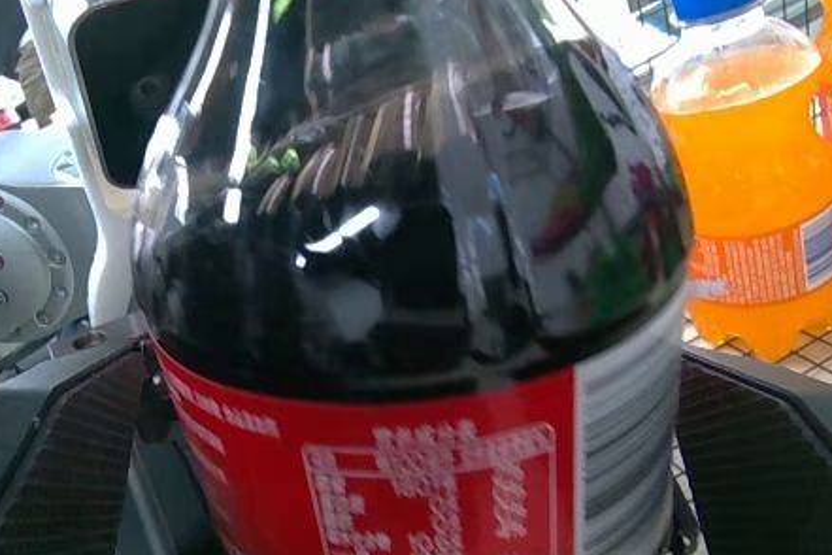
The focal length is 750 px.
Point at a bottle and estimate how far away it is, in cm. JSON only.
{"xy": [363, 420], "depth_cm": 6.0}
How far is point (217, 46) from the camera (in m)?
0.074
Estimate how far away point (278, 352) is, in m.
0.062
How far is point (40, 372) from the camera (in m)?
0.079
